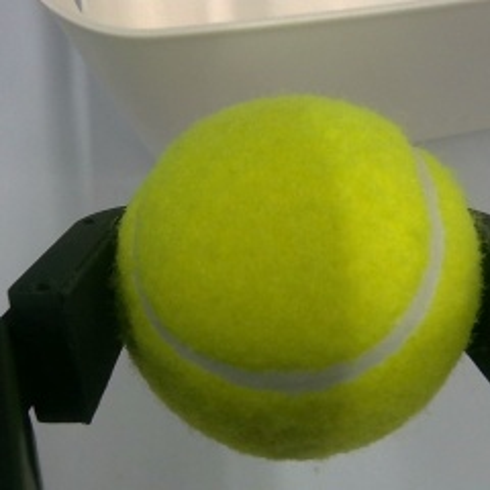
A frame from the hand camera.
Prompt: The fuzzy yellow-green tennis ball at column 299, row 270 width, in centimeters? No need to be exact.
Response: 6 centimeters

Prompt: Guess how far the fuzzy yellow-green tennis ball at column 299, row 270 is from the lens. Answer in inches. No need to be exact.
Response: 3 inches

